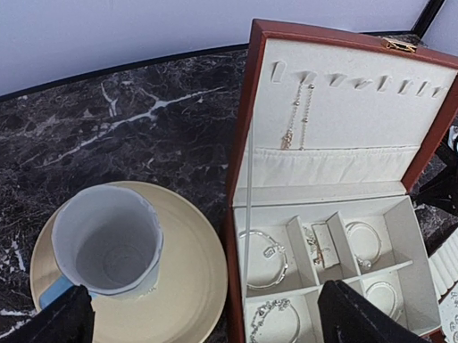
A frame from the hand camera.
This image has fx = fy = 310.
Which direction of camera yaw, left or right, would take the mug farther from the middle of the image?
Right
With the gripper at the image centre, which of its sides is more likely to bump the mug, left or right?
Left
